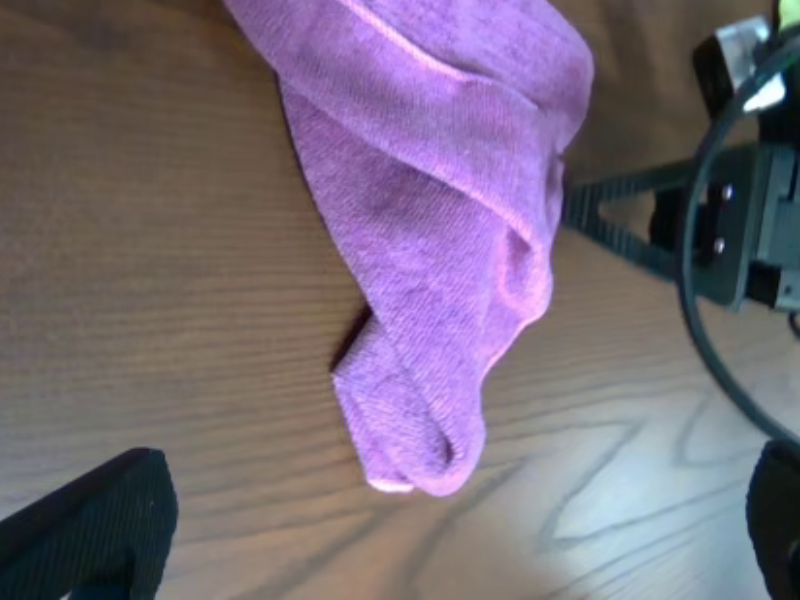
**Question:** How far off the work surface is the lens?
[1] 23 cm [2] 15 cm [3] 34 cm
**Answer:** 1

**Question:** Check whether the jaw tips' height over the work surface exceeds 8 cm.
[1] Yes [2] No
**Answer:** 1

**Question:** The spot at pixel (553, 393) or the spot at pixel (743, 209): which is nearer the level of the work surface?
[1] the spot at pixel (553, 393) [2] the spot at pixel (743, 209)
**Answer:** 1

